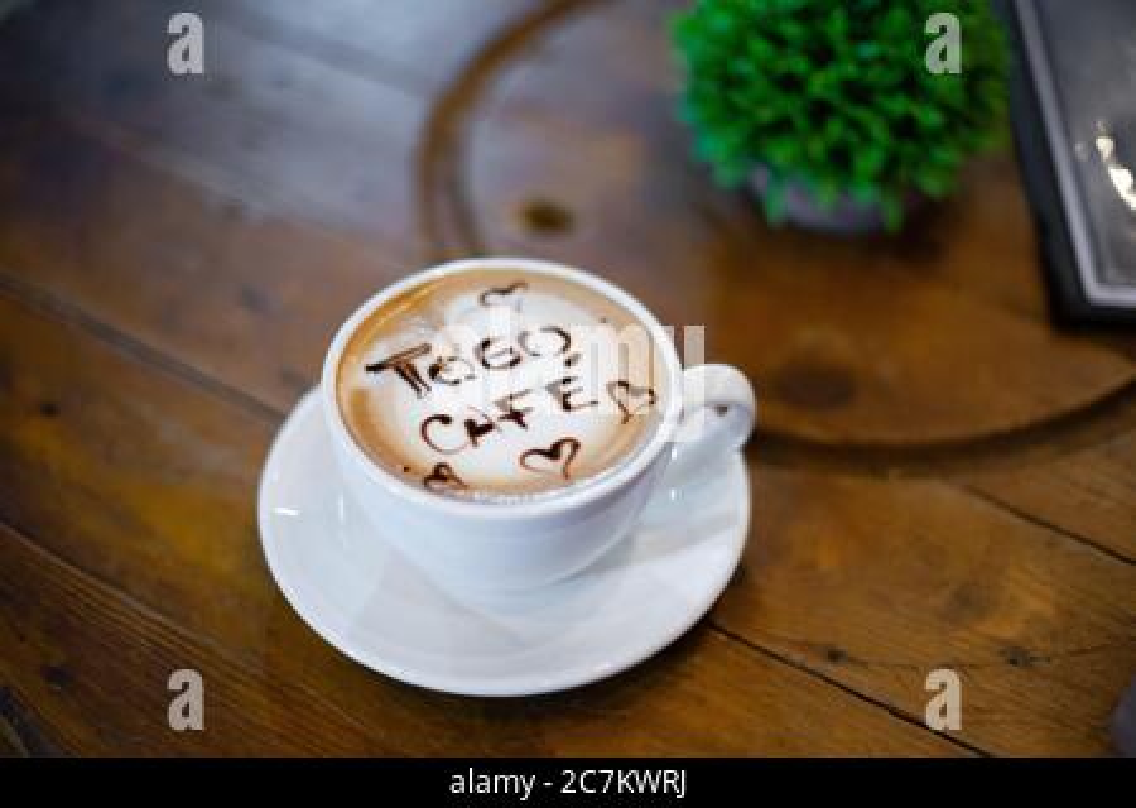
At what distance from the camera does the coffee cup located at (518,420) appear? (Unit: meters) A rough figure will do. That's 0.53 meters.
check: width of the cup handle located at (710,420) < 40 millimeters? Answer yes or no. yes
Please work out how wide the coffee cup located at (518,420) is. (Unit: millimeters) Probably around 95 millimeters.
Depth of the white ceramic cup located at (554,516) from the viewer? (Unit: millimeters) About 508 millimeters.
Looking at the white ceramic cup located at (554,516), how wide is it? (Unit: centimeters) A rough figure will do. The white ceramic cup located at (554,516): about 9 centimeters.
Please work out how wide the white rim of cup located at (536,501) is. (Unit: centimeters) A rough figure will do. 10 centimeters or so.
